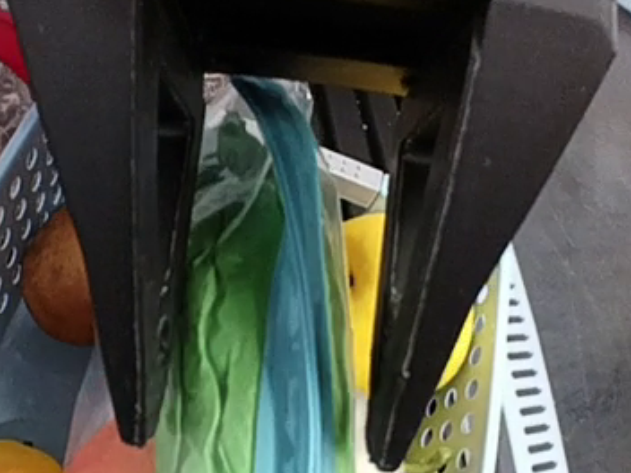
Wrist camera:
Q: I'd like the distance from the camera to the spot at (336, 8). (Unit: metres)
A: 0.109 metres
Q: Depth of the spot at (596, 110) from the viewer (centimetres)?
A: 48.7 centimetres
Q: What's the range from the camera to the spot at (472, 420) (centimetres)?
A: 23.1 centimetres
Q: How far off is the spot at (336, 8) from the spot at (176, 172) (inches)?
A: 1.7 inches
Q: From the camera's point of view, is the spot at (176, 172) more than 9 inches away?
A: No
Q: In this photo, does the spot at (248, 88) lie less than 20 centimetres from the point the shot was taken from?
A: Yes
